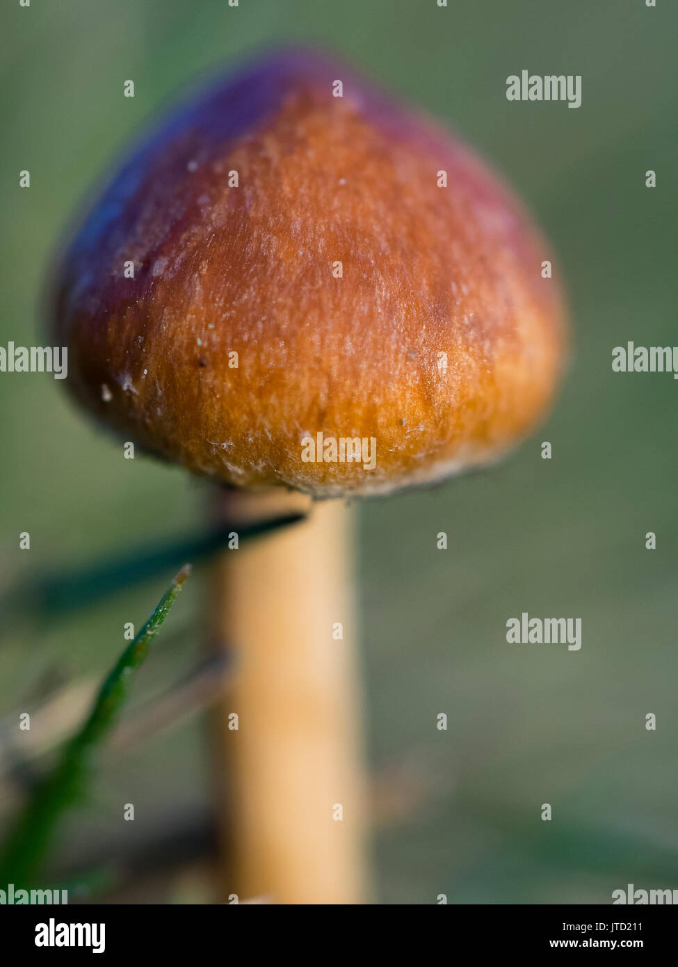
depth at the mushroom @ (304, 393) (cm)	2.8
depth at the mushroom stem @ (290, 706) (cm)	3.9
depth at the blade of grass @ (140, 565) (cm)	3.5
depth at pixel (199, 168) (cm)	3.1
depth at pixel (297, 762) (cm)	4.0
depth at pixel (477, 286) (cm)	3.1
